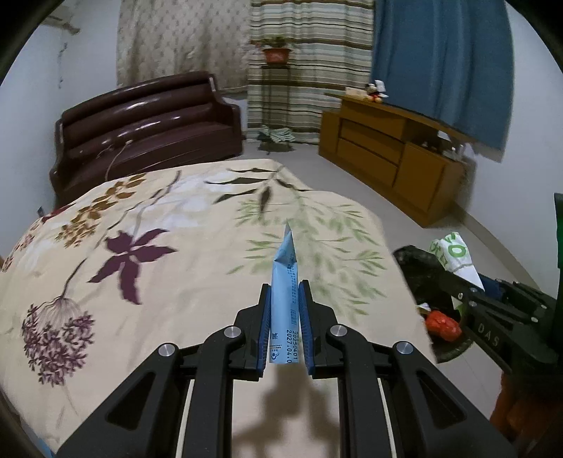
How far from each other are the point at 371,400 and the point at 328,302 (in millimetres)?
149

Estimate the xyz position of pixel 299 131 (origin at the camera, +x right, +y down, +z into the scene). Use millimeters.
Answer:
(176, -1213, 2277)

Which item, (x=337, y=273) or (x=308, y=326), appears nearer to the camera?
(x=308, y=326)

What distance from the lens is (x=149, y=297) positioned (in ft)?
0.600

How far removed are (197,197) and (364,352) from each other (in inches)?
12.59

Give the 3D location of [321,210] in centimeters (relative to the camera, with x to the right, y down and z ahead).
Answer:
(5.2, -3.7, 30.4)

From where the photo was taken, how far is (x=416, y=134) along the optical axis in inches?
45.23

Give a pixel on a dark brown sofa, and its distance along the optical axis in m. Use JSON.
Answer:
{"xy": [148, 130], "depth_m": 1.631}

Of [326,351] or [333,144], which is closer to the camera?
[326,351]

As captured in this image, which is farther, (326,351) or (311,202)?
(311,202)

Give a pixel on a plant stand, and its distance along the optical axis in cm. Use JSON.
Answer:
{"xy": [276, 92], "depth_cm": 194.7}

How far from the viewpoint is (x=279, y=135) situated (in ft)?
6.886

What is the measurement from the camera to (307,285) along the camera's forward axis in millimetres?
113

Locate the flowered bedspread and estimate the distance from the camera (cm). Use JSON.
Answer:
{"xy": [176, 247], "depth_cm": 23.9}

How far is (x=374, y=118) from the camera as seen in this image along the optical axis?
4.250 feet

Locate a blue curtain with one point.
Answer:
[440,63]

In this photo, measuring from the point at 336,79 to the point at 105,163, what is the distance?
238.2 centimetres

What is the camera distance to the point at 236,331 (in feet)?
0.253

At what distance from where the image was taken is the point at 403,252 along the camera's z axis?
402 mm

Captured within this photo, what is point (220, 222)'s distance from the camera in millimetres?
280

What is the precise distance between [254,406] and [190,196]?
1.099 feet

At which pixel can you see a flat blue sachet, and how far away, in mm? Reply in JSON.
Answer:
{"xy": [284, 282], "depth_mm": 116}

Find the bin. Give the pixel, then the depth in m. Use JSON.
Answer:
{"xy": [422, 282], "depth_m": 0.394}
